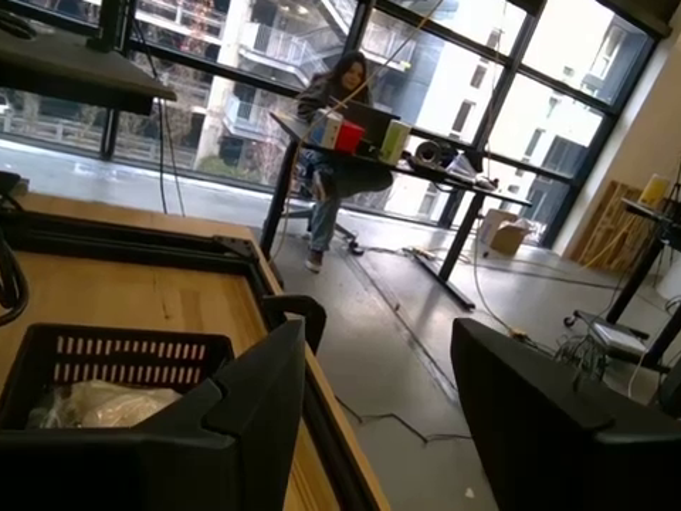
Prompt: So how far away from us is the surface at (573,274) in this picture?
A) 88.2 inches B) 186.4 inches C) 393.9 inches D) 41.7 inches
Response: B) 186.4 inches

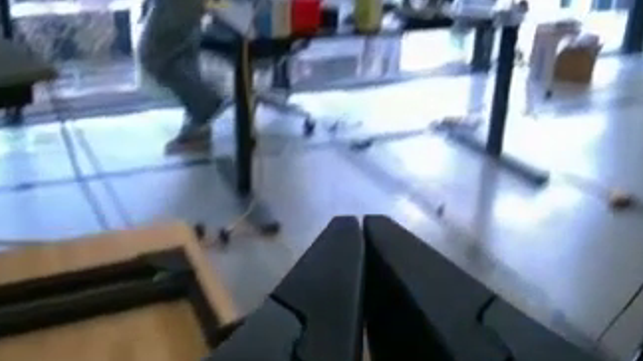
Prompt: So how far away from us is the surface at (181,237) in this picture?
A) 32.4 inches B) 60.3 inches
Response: A) 32.4 inches

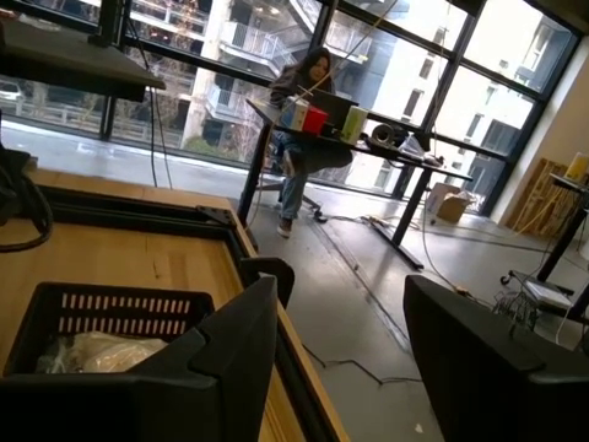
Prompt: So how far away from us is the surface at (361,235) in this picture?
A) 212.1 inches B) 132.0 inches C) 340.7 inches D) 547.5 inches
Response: B) 132.0 inches

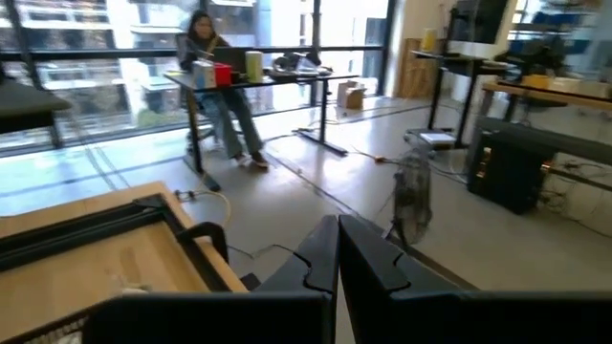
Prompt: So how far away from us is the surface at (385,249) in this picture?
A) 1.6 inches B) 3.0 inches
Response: B) 3.0 inches

